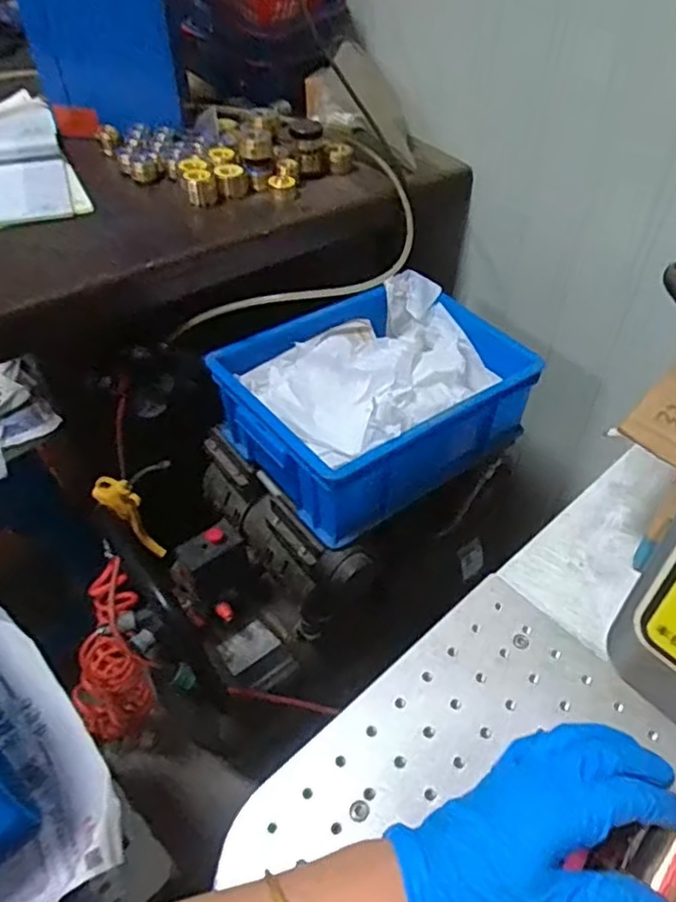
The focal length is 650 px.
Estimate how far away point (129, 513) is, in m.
0.85
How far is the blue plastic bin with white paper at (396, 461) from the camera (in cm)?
81.0
